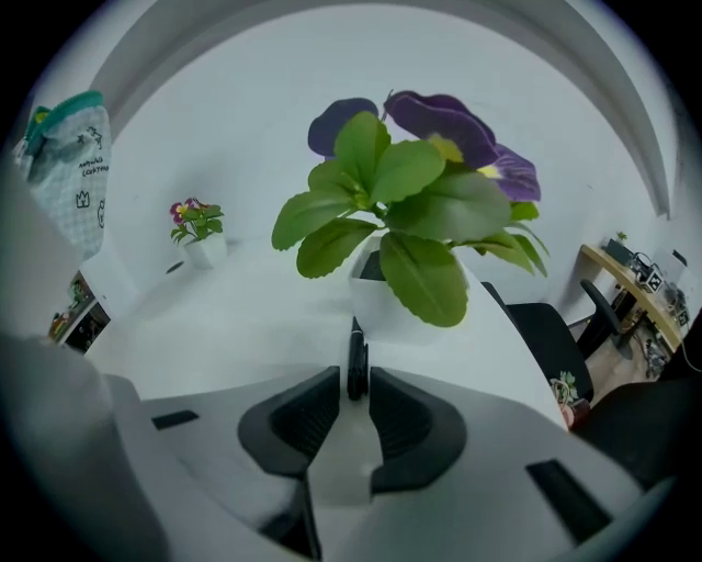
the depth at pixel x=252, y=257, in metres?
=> 0.308 m
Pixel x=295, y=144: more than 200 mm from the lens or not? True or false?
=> true
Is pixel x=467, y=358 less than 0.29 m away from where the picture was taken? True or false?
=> true
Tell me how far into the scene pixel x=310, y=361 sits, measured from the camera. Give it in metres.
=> 0.128 m
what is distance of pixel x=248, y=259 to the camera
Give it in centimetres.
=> 30.3 cm
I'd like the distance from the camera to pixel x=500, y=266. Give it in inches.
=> 17.6 in
